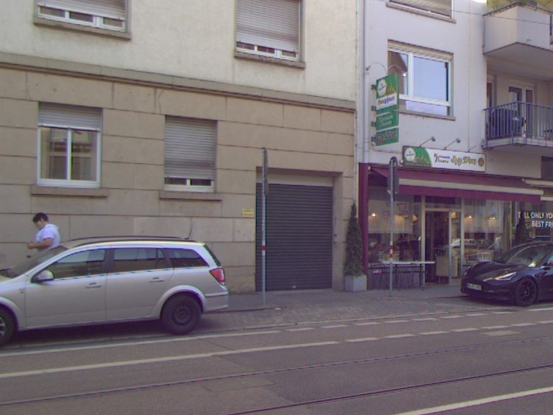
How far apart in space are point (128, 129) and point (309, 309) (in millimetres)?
5446

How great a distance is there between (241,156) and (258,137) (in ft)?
2.12

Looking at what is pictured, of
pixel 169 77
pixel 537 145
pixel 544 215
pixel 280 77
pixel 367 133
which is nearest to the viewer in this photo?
pixel 169 77

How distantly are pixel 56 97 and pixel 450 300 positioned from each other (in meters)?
9.21

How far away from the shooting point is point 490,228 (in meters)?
19.9

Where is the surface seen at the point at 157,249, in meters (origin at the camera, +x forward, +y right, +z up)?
(10.64, -1.88, -0.65)

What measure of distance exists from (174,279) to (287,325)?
202cm

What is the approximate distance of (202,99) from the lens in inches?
588

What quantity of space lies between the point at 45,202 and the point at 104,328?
12.9 ft

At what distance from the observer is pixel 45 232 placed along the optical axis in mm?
12579

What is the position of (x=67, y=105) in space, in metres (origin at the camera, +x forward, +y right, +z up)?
(14.00, -4.23, 2.01)

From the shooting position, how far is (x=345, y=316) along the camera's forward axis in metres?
11.8

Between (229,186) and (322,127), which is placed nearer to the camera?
(229,186)

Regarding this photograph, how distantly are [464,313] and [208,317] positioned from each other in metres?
4.79

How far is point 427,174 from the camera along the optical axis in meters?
17.1

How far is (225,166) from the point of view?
15.1m

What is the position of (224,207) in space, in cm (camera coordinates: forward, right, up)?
(1510, -117, 0)

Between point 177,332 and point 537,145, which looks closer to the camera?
point 177,332

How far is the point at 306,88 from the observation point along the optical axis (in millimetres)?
16090

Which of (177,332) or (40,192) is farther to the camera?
(40,192)

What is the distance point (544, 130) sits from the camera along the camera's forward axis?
21.1m

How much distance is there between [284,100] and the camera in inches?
620

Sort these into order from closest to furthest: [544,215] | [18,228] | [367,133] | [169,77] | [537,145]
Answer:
[18,228] → [169,77] → [367,133] → [537,145] → [544,215]
